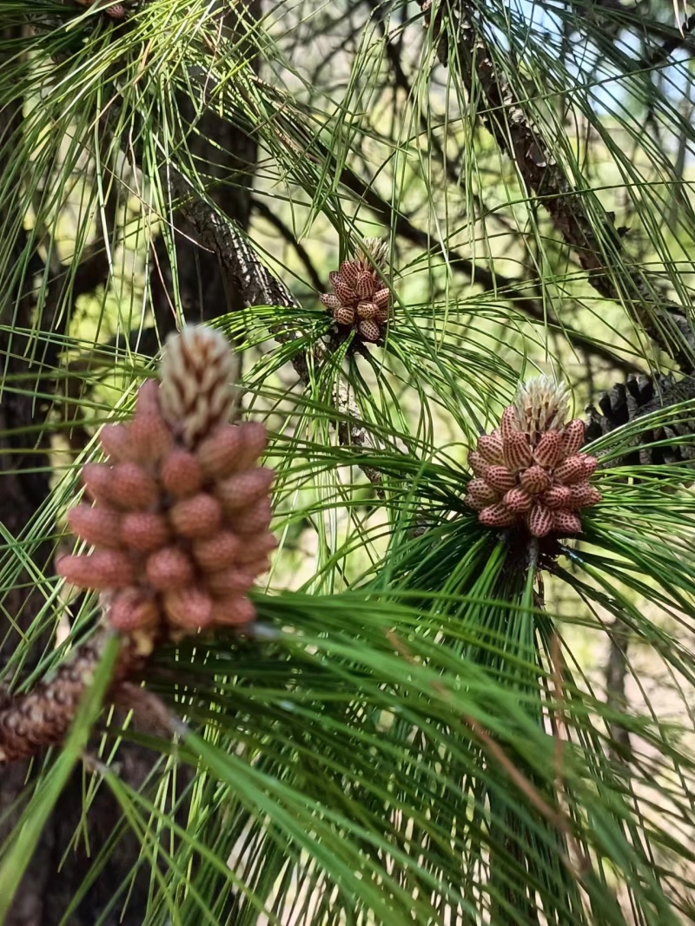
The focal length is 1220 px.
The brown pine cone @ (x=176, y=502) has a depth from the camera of 30 centimetres.
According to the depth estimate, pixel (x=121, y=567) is 30 centimetres from the camera.
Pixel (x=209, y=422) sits 30 centimetres from the camera.
